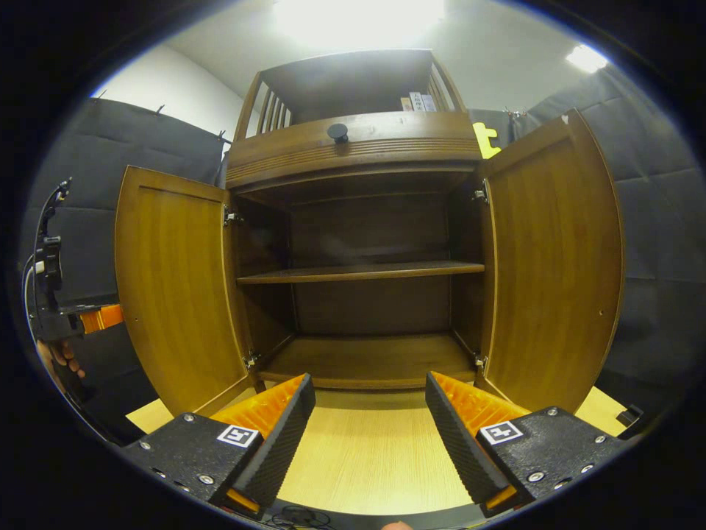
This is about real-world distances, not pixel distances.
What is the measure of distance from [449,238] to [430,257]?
9.6 centimetres

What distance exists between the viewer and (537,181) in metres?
0.23

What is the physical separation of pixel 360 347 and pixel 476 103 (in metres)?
1.71

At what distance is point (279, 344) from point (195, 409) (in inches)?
14.90

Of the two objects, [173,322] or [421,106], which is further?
[421,106]

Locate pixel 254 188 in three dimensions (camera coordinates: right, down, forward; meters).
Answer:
(-0.218, -0.189, 0.464)

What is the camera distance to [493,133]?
3.234 ft

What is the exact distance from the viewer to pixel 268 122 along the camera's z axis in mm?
624

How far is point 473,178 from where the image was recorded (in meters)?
0.41

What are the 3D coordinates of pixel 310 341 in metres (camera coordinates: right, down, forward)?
(-0.145, 0.291, 0.746)

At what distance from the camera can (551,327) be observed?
0.21m

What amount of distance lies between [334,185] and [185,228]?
0.33 meters

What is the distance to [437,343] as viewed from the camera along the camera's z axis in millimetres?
650

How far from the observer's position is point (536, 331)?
0.25 metres

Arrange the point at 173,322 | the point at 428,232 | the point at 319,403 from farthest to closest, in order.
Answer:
the point at 428,232 > the point at 319,403 > the point at 173,322

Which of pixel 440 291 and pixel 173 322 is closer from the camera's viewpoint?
pixel 173 322

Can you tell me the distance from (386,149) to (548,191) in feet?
1.00

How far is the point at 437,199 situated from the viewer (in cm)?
72.1

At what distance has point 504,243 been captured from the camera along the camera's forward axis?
13.51 inches

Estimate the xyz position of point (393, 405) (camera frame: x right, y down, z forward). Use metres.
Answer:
(0.091, 0.379, 0.463)

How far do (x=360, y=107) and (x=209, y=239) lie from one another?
0.81m

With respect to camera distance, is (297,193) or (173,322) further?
(297,193)

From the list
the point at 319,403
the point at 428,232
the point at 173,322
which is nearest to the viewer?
the point at 173,322
